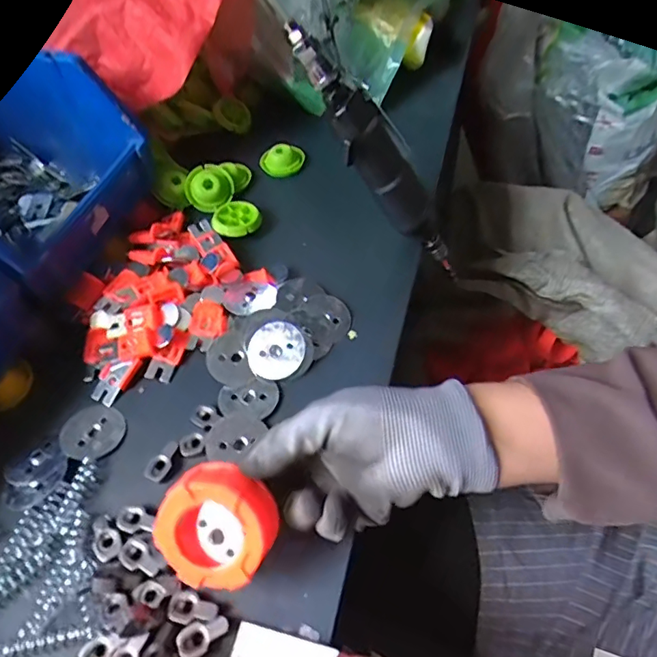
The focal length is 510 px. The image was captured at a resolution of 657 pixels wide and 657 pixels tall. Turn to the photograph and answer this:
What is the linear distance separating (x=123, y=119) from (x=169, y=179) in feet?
0.231

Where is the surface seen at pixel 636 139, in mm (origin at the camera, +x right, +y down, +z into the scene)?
(553, -339, 922)

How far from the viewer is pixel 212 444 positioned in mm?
376

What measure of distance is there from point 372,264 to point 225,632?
328mm

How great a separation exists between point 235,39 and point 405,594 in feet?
2.035

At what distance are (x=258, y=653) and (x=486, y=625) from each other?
21.0cm

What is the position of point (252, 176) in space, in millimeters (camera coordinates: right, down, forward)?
(-84, -168, 567)

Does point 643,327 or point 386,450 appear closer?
point 386,450

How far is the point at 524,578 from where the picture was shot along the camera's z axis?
41.7cm

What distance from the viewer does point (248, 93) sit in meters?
0.639

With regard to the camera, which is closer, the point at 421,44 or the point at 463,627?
the point at 463,627

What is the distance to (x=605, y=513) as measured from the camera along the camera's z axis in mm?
321

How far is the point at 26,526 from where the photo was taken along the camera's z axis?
351mm

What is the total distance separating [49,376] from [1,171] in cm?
27.4

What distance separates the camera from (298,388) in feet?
1.326

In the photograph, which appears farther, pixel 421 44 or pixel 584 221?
pixel 584 221

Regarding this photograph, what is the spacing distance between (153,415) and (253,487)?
0.479ft

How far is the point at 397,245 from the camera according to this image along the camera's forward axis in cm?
48.5

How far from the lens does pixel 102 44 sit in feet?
1.663

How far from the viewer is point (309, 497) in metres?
0.300

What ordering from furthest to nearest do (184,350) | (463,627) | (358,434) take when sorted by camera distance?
(463,627) > (184,350) > (358,434)

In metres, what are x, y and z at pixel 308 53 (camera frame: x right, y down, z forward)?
(-0.014, -0.197, 0.368)

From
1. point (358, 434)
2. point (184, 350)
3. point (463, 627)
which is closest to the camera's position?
point (358, 434)
